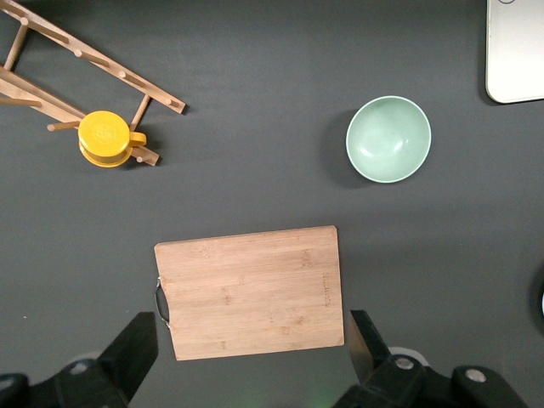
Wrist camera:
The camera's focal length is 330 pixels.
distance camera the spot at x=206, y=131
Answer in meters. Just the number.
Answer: 0.565
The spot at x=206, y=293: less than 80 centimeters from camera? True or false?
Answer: true
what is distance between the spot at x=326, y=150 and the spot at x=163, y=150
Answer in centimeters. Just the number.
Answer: 28.3
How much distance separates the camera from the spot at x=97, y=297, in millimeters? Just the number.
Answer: 626
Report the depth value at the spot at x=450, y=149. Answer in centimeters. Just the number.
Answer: 57.3
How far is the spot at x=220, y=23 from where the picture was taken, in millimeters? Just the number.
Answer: 531
